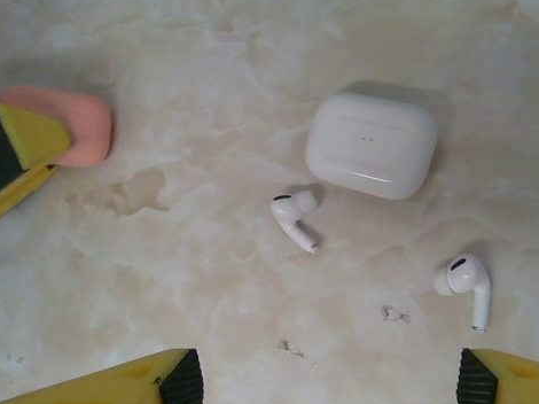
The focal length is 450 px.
If the shut white charging case at (372, 142) were slid straight up to the top edge of the photo, would it still be in the right half?
=> yes
Taking max over x of the image's centre point and the shut white charging case at (372, 142), which would be picked, the centre or the object?
=> the object
